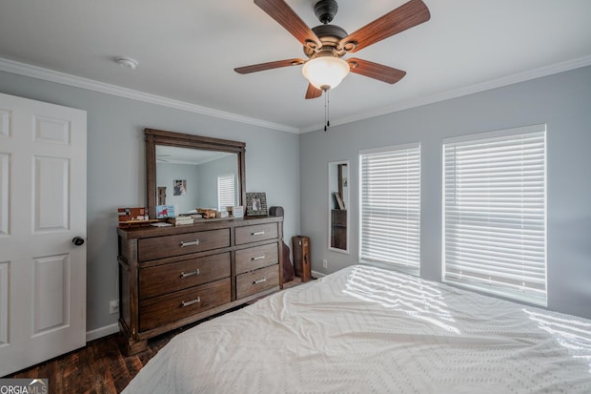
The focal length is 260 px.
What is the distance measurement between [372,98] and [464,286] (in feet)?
7.31

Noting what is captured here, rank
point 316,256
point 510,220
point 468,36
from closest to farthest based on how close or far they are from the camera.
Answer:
1. point 468,36
2. point 510,220
3. point 316,256

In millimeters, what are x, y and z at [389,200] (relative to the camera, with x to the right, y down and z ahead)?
(1177, 48, 3247)

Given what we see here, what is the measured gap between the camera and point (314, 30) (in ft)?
4.52

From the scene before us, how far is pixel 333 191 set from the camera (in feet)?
12.6

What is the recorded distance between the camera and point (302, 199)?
166 inches

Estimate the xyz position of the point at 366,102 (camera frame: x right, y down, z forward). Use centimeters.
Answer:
(83, -111, 302)

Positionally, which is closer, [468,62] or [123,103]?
[468,62]

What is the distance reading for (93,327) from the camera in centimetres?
241

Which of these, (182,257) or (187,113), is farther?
(187,113)

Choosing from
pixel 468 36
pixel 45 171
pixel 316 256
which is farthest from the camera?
pixel 316 256

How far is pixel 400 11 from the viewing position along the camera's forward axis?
110 centimetres

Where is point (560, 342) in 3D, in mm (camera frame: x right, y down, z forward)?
(1188, 653, 1170)

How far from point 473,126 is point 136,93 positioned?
3.43 metres

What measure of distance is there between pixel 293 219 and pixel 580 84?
3379 millimetres

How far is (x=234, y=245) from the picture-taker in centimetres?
282

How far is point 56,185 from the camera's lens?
2.11 meters

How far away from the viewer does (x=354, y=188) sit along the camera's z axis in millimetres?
3578

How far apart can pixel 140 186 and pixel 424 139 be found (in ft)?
10.3

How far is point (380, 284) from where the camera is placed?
1.89m

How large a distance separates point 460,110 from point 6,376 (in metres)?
4.51

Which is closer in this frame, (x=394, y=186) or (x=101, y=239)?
(x=101, y=239)

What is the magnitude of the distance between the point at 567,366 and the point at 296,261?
3.17m
